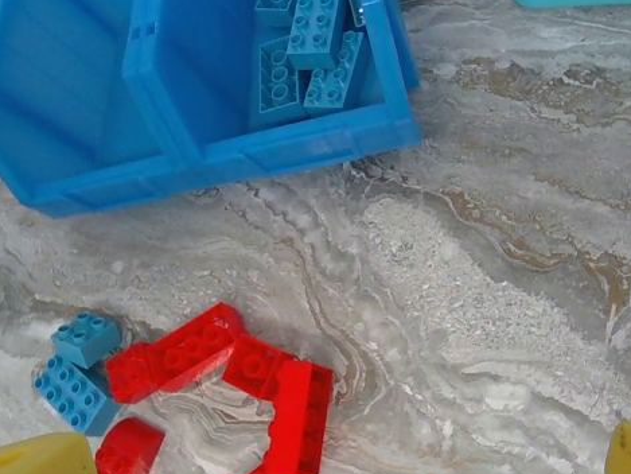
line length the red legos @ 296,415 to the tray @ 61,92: 13.5 inches.
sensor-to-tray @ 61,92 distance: 18.0 inches.
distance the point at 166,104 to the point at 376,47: 5.4 inches.
